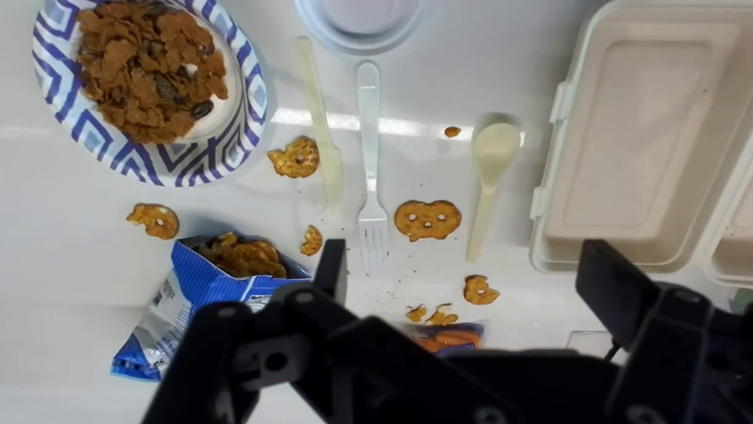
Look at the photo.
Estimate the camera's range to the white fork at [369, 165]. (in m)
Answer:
0.364 metres
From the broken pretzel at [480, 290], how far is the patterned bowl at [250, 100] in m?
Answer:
0.286 metres
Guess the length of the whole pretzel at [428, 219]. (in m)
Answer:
0.062 metres
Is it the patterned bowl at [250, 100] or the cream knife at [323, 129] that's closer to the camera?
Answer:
the patterned bowl
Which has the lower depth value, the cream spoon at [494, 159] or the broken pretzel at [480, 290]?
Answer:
the cream spoon
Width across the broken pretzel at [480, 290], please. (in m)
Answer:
0.033 metres
